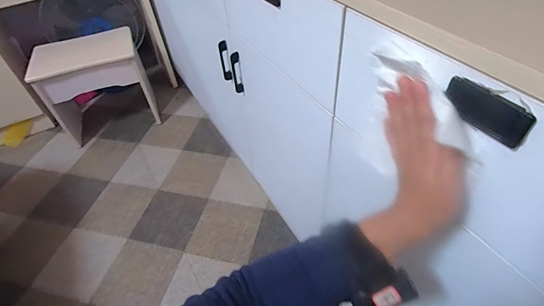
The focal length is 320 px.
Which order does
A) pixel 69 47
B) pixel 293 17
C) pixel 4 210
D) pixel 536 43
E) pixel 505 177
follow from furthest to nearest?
pixel 69 47
pixel 4 210
pixel 293 17
pixel 536 43
pixel 505 177

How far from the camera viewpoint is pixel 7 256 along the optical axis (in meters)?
1.067

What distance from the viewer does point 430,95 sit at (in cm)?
28.6

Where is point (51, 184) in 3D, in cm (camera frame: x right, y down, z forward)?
(-83.4, 11.9, 119.6)

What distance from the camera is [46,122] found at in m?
1.368

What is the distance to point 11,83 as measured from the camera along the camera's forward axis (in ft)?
4.356

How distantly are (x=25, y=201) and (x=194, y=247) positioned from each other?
2.191 ft

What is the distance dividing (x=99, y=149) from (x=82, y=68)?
1.134ft

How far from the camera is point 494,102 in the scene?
0.269 meters

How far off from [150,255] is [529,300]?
97.3 cm

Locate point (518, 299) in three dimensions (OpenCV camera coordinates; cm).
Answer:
(26.8, 16.0, 34.4)

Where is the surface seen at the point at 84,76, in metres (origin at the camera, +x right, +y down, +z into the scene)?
(-0.700, -0.287, 1.181)

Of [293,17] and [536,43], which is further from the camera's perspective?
[293,17]

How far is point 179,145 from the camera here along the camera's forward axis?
133.7 cm

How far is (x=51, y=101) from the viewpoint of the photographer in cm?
117.5

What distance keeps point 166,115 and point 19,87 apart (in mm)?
605

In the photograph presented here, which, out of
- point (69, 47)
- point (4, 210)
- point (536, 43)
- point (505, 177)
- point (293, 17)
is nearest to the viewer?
point (505, 177)

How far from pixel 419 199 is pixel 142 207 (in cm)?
101.2

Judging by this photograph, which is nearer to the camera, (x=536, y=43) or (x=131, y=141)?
(x=536, y=43)

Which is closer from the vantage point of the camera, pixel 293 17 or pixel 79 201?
pixel 293 17

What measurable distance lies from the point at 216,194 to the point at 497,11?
0.951m

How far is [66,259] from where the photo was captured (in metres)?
1.037

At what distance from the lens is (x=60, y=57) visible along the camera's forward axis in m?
1.187
